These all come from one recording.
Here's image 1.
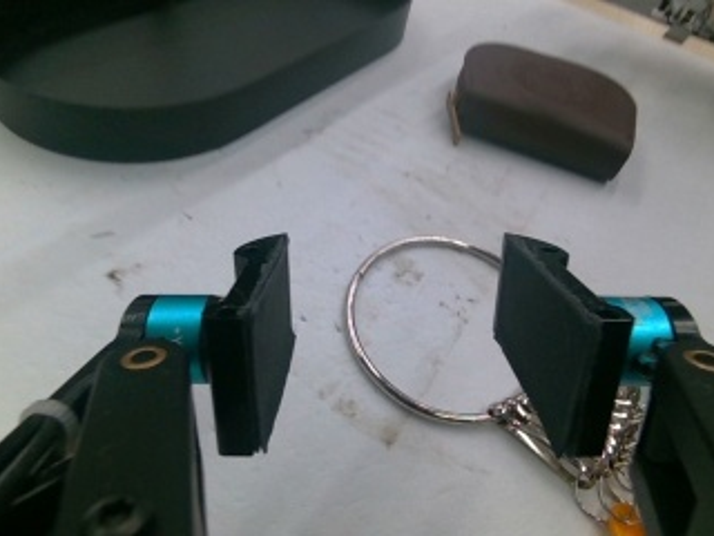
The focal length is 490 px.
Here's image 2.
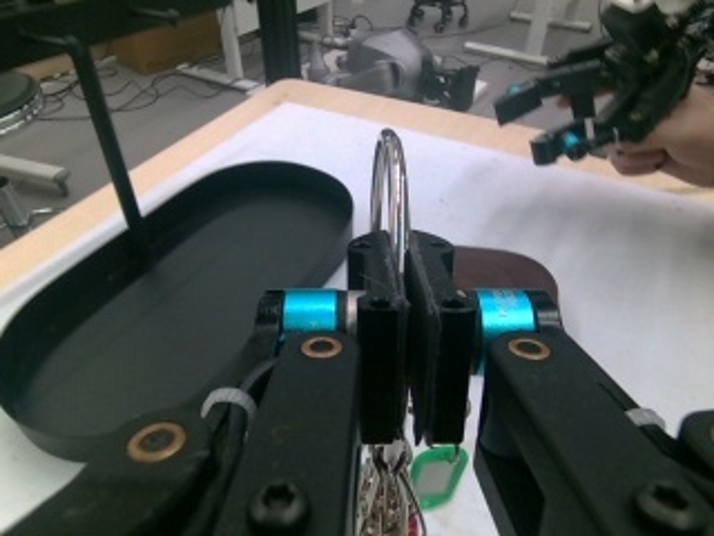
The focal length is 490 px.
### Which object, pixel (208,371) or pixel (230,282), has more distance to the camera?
pixel (230,282)

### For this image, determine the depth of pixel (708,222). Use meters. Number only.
0.442

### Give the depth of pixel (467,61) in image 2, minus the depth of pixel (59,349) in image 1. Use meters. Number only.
2.321

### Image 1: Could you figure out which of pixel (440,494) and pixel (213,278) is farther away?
pixel (213,278)

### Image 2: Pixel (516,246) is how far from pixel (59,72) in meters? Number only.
2.687

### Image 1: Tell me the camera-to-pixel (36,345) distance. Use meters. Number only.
0.162

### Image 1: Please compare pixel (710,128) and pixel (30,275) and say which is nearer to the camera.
pixel (30,275)

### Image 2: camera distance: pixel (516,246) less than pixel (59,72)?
yep

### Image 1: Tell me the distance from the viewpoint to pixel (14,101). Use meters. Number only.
0.206

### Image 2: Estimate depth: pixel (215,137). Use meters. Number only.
0.591

